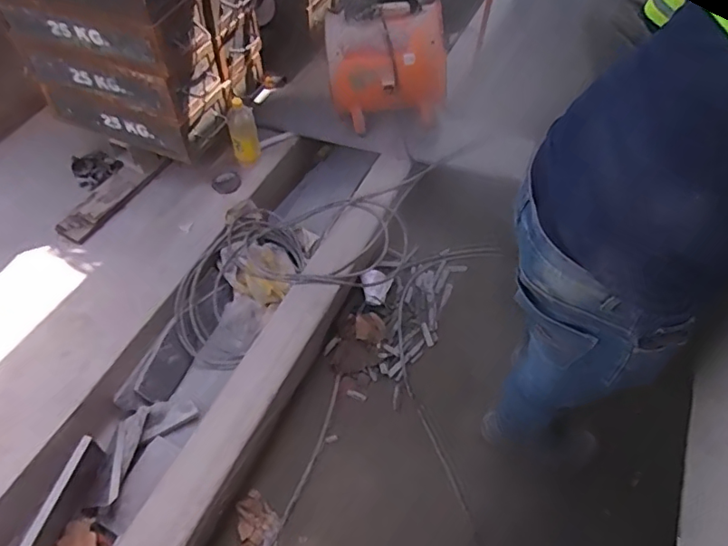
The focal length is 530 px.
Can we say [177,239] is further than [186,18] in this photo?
Yes

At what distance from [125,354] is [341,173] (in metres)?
0.916

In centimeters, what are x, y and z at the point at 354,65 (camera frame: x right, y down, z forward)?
(-3.0, -64.9, 163.6)

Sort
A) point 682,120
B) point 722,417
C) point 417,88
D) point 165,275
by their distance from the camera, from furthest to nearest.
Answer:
point 417,88 > point 165,275 > point 722,417 > point 682,120

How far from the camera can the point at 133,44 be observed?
128.6 cm

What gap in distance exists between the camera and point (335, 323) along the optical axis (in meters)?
1.659

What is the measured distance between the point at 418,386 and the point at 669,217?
1.059 m

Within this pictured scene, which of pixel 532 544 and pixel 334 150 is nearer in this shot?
pixel 532 544

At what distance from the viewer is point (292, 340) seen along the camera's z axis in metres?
1.393

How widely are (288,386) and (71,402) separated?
54.1 cm

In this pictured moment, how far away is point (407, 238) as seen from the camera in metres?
1.829

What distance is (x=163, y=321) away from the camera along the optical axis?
1526mm

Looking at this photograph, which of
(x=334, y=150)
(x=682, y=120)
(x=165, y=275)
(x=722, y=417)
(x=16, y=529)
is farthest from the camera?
(x=334, y=150)

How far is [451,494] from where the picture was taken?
1322mm

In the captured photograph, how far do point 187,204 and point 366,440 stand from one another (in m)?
0.944

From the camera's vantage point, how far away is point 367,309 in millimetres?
1634

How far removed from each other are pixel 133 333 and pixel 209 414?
14.43 inches

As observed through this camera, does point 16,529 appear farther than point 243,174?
No

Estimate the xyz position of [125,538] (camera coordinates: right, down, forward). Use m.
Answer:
(-0.501, 0.557, 1.127)

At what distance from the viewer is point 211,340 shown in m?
1.626

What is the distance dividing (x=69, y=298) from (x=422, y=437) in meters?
1.058

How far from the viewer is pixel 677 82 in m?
0.561

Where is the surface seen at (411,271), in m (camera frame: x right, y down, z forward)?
(0.160, -0.006, 1.779)
